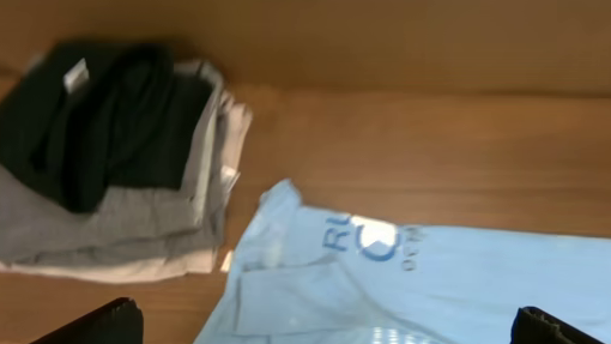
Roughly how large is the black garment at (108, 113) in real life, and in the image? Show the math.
Real span ≈ 18.7 cm
Endpoints: (49, 198), (158, 45)
Span in pixels = √((158 - 49)² + (198 - 45)²) = 188 px
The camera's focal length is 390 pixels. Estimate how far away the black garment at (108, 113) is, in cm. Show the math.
Distance from the camera = focal length × real span / span in pixels = 390 × 18.7 / 188 = 38.8 cm
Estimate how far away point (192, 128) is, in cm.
45.4
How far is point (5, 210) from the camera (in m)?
0.426
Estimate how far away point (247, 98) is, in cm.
59.3
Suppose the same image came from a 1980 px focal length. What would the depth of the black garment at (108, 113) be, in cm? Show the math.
Distance from the camera = focal length × real span / span in pixels = 1980 × 18.7 / 188 = 196.9 cm
